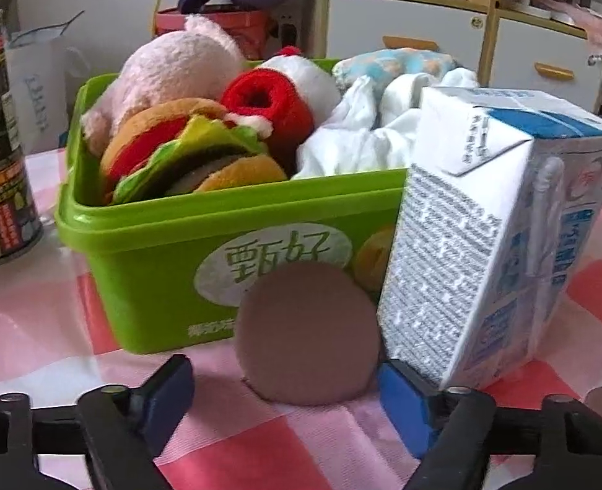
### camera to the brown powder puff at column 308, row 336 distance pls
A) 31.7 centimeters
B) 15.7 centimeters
B)

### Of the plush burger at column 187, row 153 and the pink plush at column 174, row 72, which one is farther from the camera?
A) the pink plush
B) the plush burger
A)

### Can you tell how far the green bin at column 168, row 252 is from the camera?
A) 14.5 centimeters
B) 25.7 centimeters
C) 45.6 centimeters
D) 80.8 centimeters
A)

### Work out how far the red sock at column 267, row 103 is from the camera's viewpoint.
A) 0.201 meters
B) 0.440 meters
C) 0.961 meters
A)

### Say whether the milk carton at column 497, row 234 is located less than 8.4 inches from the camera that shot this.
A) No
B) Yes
B)

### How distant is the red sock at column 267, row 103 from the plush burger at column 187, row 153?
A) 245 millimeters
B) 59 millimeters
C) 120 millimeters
B)

